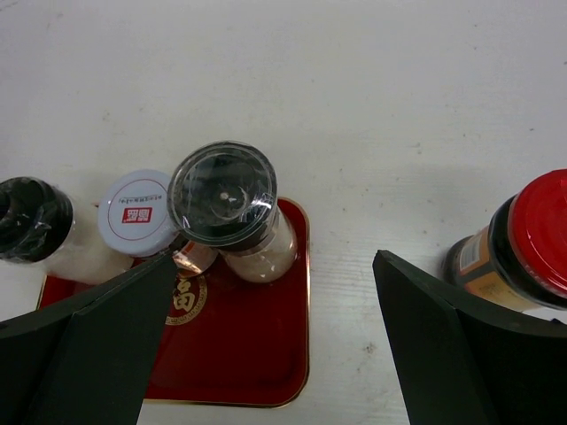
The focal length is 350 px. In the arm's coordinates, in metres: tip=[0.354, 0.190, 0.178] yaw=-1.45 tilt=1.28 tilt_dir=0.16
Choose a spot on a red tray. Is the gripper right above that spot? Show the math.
Red tray: at (235, 344)
Where the gripper would land: (304, 309)
Gap right in the picture ≈ -0.059 m
Gap up in the picture ≈ -0.025 m
Picture right, in the arm's axes = (cos(yaw), sin(yaw)) = (cos(-1.45), sin(-1.45)) = (0.121, -0.993)
Picture up, in the arm's axes = (-sin(yaw), cos(yaw)) = (0.993, 0.121)
Move = gap right · picture right + gap up · picture up = -0.059 · (0.121, -0.993) + (-0.025) · (0.993, 0.121) = (-0.032, 0.056) m
New position = tip + move = (0.354, 0.190) + (-0.032, 0.056) = (0.322, 0.246) m
Length of the move = √((-0.032)² + 0.056²) = 0.064 m
Lined up (within 0.02 m)? 0.064 ≥ 0.02, so no
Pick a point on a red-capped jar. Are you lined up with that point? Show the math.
Red-capped jar: at (510, 265)
Where the gripper would land: (304, 309)
Gap right in the picture ≈ 0.114 m
Gap up in the picture ≈ 0.002 m
Picture right, in the arm's axes = (cos(yaw), sin(yaw)) = (cos(-1.45), sin(-1.45)) = (0.121, -0.993)
Picture up, in the arm's axes = (-sin(yaw), cos(yaw)) = (0.993, 0.121)
Move = gap right · picture right + gap up · picture up = 0.114 · (0.121, -0.993) + 0.002 · (0.993, 0.121) = (0.016, -0.113) m
New position = tip + move = (0.354, 0.190) + (0.016, -0.113) = (0.370, 0.077) m
Length of the move = √(0.016² + (-0.113)²) = 0.114 m
Lined up (within 0.02 m)? 0.114 ≥ 0.02, so no
